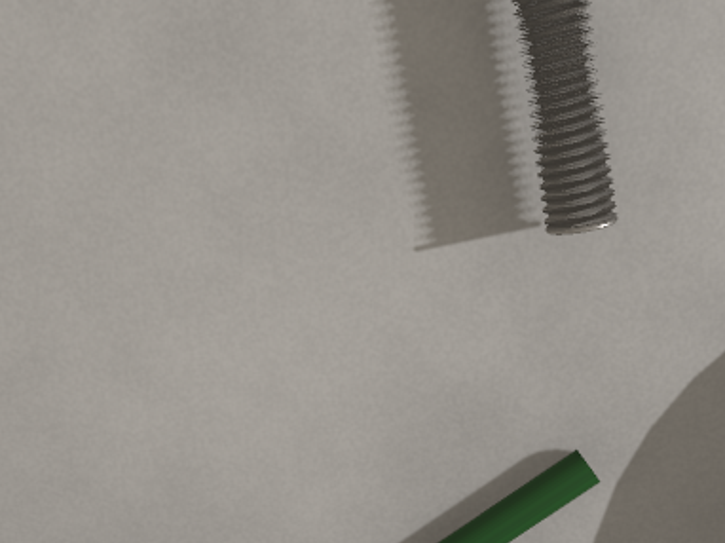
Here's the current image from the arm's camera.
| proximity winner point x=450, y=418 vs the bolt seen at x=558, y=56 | bolt seen at x=558, y=56 |
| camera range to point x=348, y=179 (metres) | 0.12 |
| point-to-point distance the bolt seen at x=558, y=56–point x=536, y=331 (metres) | 0.04 |
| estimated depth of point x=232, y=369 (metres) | 0.13 |
